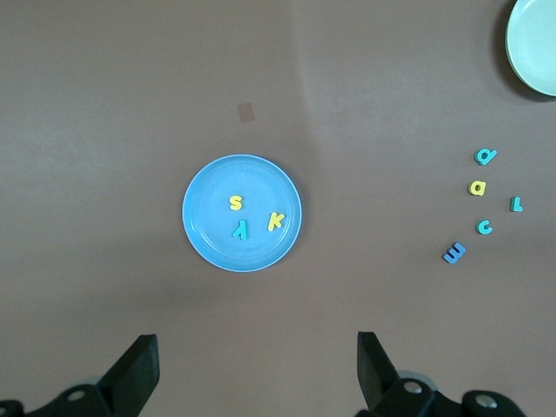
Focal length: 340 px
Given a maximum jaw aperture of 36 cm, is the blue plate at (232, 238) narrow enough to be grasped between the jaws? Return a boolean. true
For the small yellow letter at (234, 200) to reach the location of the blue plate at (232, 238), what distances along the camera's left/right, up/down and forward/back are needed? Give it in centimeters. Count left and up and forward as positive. (+0.6, -6.6, +1.1)
